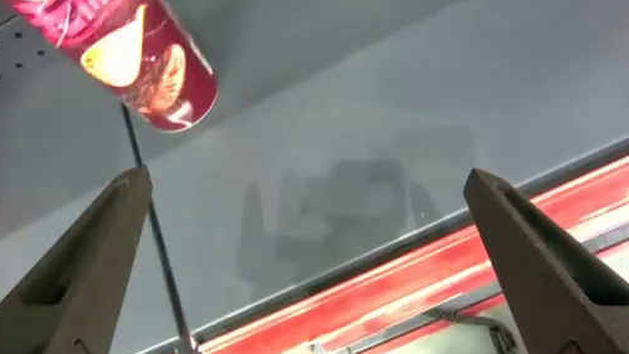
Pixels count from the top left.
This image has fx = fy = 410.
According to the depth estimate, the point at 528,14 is 0.287 metres from the camera.
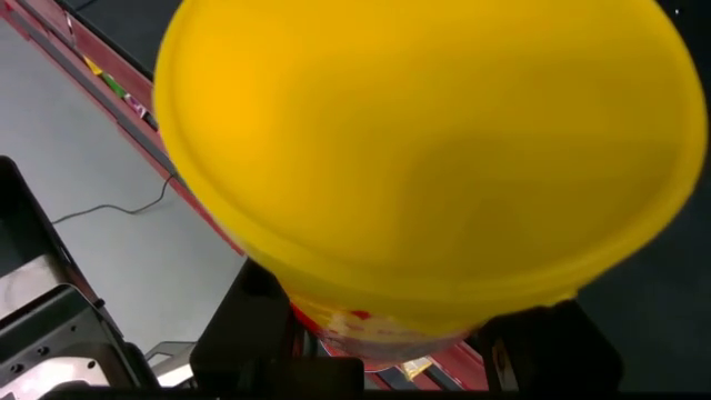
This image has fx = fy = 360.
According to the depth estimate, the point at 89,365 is 0.389 metres from the camera.
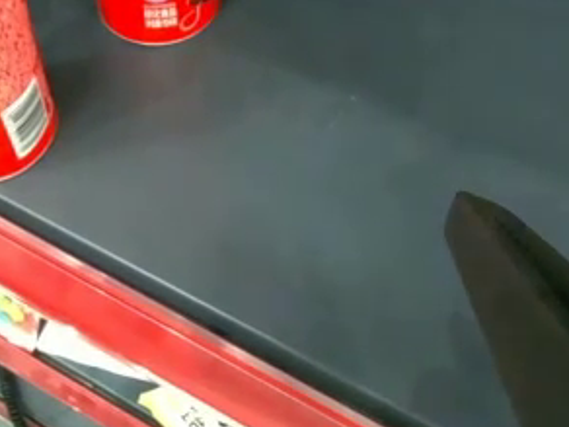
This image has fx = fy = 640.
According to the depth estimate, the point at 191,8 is 0.318 metres from the camera.
